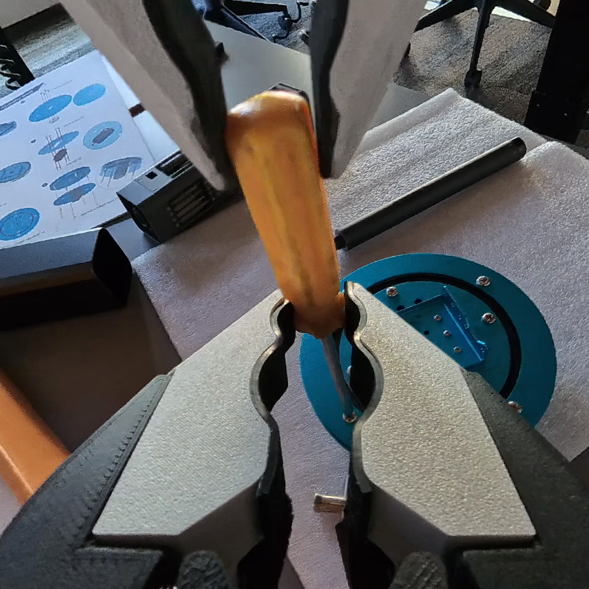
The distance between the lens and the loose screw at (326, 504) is 19 centimeters.
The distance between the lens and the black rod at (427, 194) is 30 centimeters.
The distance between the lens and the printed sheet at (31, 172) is 44 centimeters.
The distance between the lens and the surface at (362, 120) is 8 centimeters.
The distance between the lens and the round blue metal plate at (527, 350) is 19 centimeters.
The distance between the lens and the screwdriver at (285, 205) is 9 centimeters.
